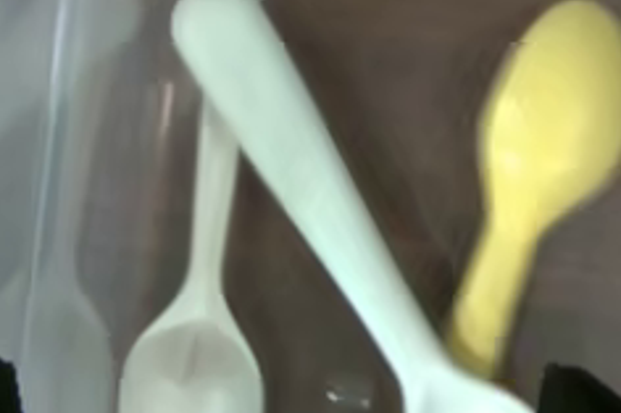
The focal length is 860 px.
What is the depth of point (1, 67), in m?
0.226
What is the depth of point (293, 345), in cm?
21.7
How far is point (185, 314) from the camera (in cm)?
21.4
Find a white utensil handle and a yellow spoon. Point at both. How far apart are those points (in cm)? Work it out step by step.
White utensil handle: at (227, 43), depth ≈ 19.9 cm
Yellow spoon: at (561, 96), depth ≈ 19.4 cm
Offset in the image plane ≈ 7.7 cm
Depth offset = 19.9 - 19.4 = 0.5 cm
Straight-line distance = sqrt(offset in the image plane^2 + depth offset^2) = sqrt(7.7^2 + 0.5^2) = 7.7 cm
